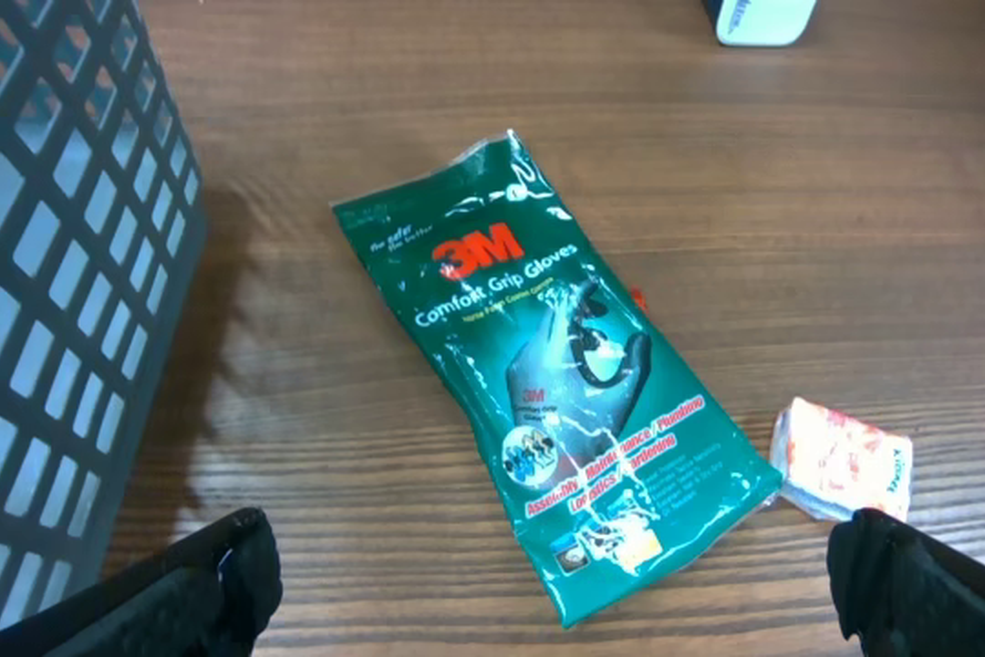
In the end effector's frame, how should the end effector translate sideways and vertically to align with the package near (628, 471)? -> 3.5 centimetres right, then 13.3 centimetres down
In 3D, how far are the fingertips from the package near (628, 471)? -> About 22.5 centimetres
